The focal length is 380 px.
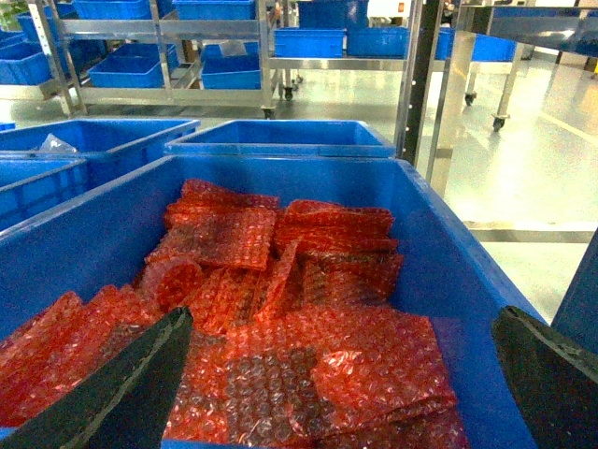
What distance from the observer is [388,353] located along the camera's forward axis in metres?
0.264

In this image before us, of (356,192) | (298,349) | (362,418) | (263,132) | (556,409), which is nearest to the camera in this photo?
(556,409)

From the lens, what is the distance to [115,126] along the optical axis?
980mm

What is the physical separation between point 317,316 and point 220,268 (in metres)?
0.138

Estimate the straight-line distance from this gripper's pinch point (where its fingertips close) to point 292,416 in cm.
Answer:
15.0

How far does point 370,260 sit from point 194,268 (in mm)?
204

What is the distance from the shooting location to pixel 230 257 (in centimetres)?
40.7

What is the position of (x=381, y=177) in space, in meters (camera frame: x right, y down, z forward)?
(0.110, -0.080, 0.537)

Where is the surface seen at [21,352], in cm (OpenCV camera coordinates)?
(-18.9, 8.0, 25.1)

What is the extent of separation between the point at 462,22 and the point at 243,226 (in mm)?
554

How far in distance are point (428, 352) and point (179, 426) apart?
17.4cm

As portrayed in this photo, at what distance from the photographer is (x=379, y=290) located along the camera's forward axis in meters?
0.450

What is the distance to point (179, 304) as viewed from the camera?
32.6 cm

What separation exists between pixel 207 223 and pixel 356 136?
575 mm

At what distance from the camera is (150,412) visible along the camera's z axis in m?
0.078

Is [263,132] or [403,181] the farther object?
[263,132]

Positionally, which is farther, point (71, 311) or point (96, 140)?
point (96, 140)

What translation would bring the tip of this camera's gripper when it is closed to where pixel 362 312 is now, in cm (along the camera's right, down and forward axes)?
(3.8, 4.3, 21.0)

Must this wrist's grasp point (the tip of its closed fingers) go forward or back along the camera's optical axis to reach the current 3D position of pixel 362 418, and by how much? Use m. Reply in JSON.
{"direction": "forward", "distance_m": 0.120}

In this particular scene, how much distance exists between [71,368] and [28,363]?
0.110 feet

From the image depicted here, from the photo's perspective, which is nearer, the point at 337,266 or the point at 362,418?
the point at 362,418

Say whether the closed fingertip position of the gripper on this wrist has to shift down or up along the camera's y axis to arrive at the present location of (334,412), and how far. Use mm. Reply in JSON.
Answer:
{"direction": "down", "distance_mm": 85}

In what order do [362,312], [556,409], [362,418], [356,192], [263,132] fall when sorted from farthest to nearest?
[263,132] → [356,192] → [362,312] → [362,418] → [556,409]

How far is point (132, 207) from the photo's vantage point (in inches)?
16.80

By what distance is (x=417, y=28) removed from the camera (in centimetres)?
70.0

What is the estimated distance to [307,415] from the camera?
0.732 ft

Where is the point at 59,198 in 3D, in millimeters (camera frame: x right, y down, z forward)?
(-318, -45, 484)
